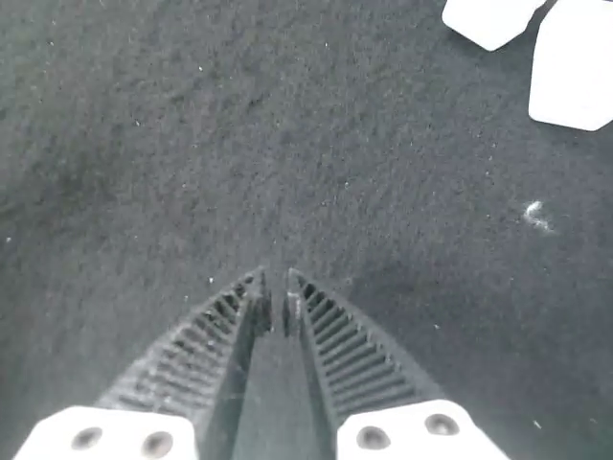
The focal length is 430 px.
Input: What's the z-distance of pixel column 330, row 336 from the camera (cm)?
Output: 10.4 cm
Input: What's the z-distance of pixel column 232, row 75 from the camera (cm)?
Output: 19.4 cm
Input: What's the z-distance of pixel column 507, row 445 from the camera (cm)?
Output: 15.3 cm
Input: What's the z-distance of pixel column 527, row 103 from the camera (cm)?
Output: 18.3 cm
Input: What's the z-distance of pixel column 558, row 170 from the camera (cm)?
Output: 17.5 cm
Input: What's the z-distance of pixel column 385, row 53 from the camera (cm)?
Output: 19.2 cm
